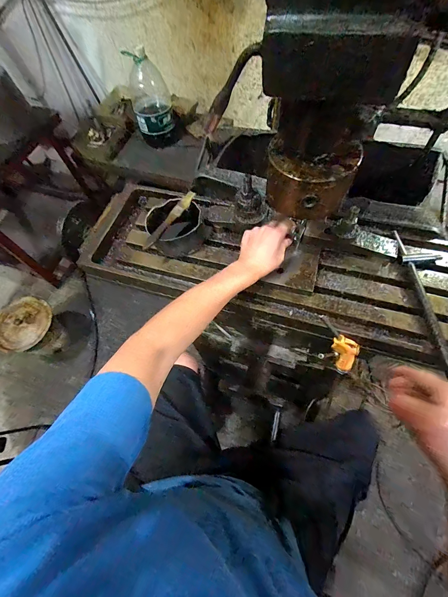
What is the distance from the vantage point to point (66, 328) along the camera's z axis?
1.391 metres

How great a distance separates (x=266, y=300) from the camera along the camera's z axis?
515 millimetres

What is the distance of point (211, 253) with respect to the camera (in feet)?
1.875

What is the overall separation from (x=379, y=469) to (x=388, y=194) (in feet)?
3.516

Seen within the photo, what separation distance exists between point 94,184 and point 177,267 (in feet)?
4.629

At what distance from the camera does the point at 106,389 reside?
10.59 inches

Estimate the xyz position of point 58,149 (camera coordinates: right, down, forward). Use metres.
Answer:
(-0.827, -0.748, 1.395)

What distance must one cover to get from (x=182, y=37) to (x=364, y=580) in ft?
7.989

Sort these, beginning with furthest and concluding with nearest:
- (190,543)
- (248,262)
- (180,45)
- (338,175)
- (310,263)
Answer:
(180,45), (310,263), (248,262), (338,175), (190,543)

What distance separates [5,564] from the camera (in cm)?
15.1

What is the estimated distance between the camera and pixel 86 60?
1602 mm

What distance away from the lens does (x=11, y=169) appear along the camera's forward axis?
1.398 metres

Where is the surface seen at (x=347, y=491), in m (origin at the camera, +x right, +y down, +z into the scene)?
(0.235, 0.367, 0.530)

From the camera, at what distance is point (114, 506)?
23.1 centimetres

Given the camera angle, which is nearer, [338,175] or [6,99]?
[338,175]

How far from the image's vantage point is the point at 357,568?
3.462 feet

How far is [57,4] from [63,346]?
1743mm

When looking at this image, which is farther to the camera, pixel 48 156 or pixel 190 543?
pixel 48 156

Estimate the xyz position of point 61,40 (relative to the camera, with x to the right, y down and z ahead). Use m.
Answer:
(-0.895, -1.425, 1.538)

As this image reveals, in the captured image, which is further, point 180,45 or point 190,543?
point 180,45

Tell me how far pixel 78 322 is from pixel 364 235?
1.416 metres

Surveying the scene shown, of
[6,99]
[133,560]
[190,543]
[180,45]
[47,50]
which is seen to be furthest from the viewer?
[47,50]

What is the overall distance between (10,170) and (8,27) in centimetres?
73.2
